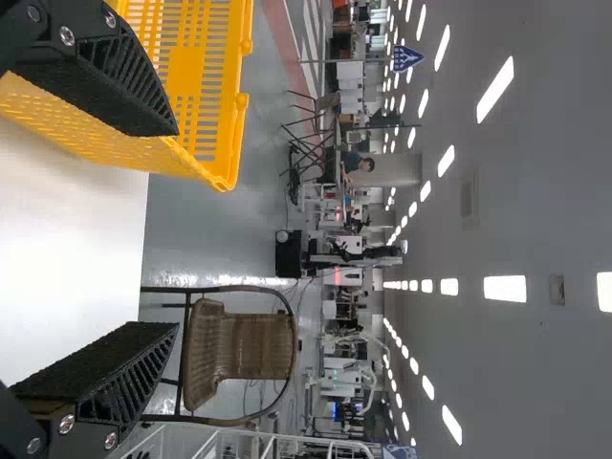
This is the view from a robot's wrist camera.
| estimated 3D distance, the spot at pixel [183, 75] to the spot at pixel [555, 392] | 395 cm. |
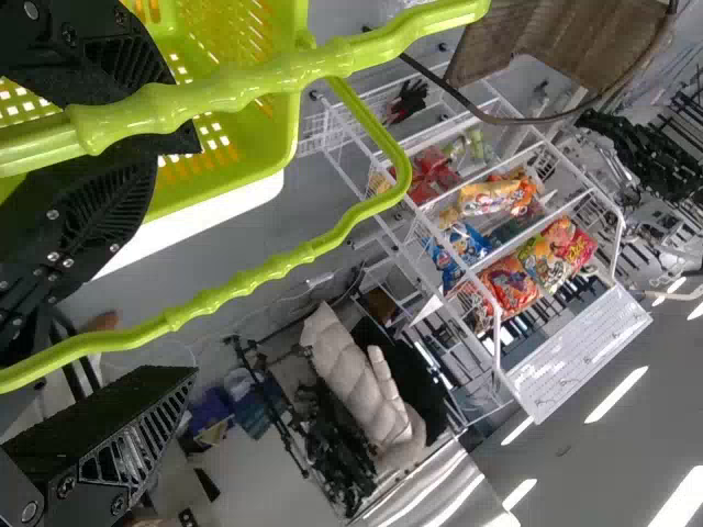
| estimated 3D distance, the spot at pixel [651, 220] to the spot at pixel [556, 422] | 453 cm. |
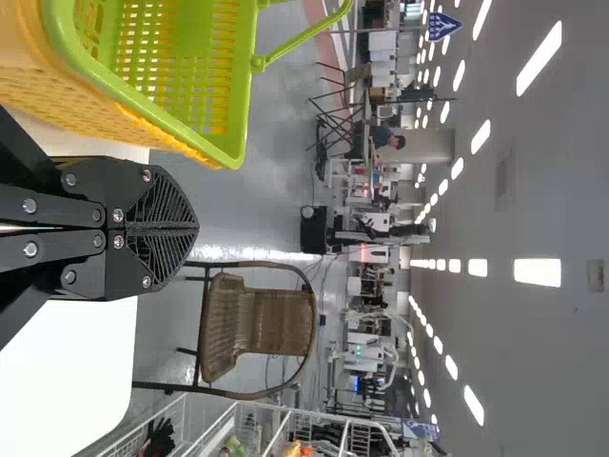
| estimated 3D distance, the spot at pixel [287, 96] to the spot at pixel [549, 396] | 406 cm. |
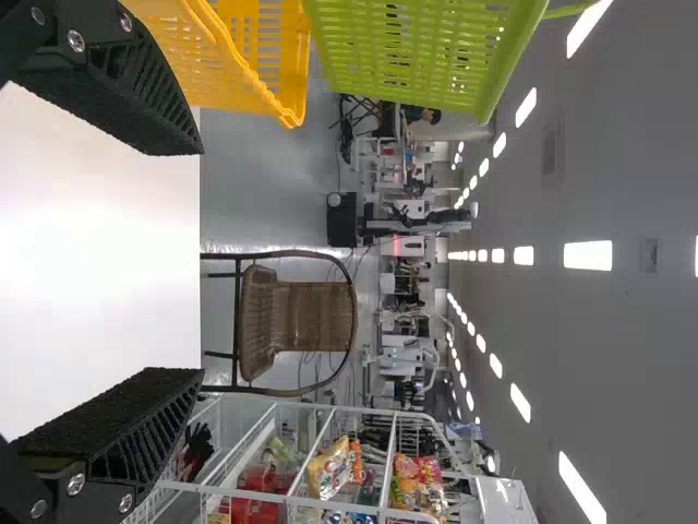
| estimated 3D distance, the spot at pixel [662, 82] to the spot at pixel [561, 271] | 247 cm. |
